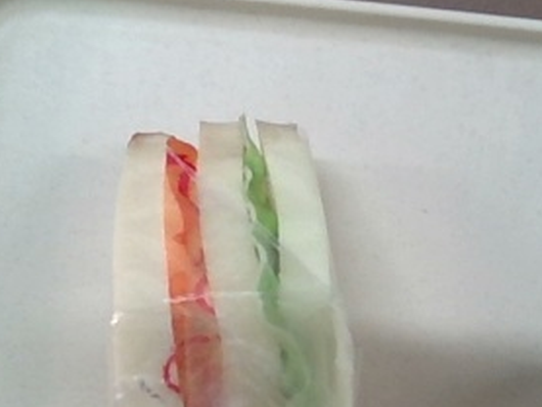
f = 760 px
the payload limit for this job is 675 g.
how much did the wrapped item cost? i can't tell its price from the photo.
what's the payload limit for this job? 675 g
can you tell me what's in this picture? it shows what looks like a sandwich, with pale slices and orange and green layers in clear wrapping, on a plain whitish surface with a raised edge.
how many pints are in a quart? 2 pints
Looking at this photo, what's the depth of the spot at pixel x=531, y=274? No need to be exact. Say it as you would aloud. twenty-four centimetres
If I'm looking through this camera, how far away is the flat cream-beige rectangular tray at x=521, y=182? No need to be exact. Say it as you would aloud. twenty-four centimetres
